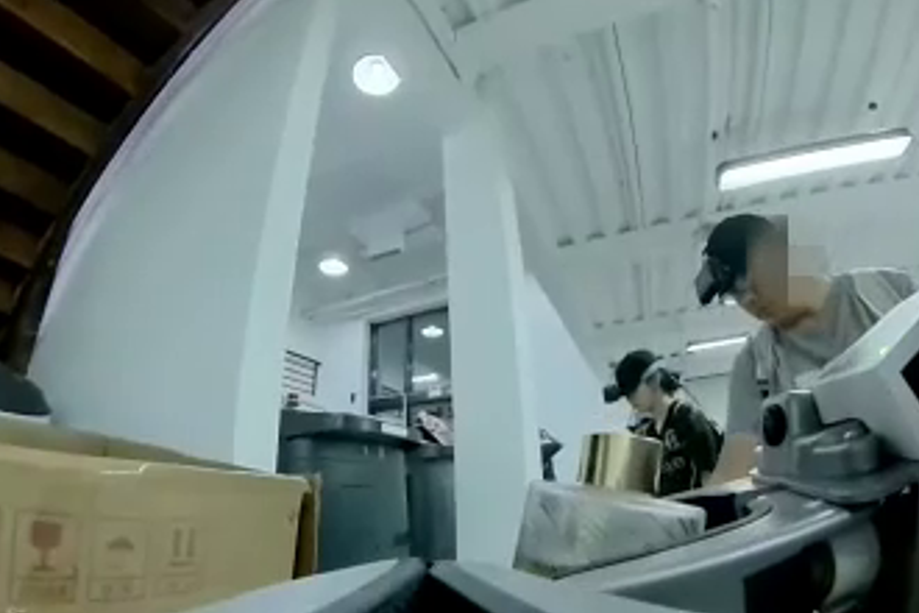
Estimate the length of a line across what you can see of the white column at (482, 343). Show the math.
True span ≈ 24.9 cm
Edges: (453, 345), (525, 342)
Span in the image = √((525 − 453)² + (345 − 342)²) = 72 px
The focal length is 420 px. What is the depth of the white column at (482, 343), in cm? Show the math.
Depth = focal length × true span ÷ span in the image = 420 × 24.9 ÷ 72 = 145.2 cm
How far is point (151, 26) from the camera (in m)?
1.041
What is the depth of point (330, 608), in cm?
8.0
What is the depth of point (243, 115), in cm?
97.9
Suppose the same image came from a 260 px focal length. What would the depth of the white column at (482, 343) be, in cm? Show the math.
Depth = focal length × true span ÷ span in the image = 260 × 24.9 ÷ 72 = 89.9 cm
